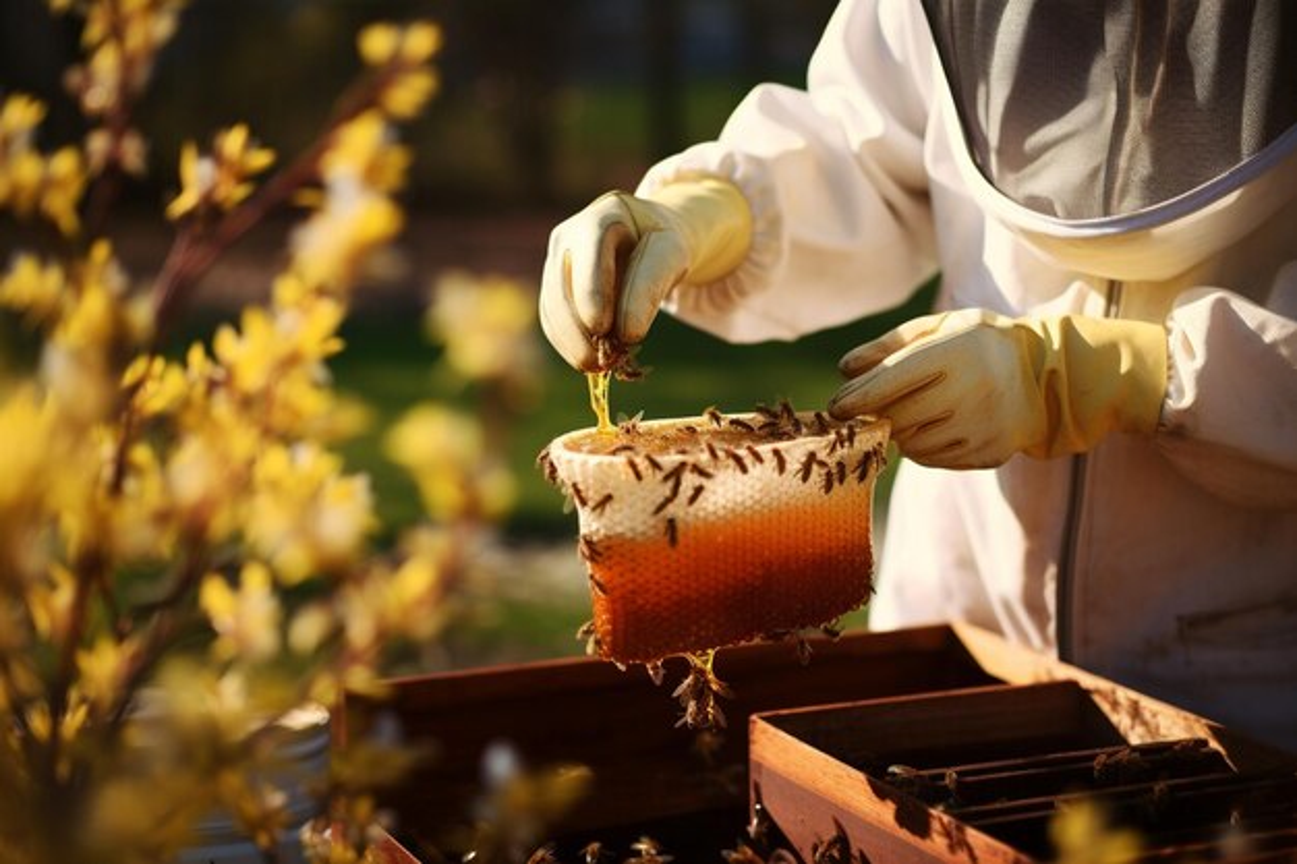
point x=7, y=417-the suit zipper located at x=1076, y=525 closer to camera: point x=7, y=417
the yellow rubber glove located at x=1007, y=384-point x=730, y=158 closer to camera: yellow rubber glove located at x=1007, y=384
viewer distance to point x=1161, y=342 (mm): 1611
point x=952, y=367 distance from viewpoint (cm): 155
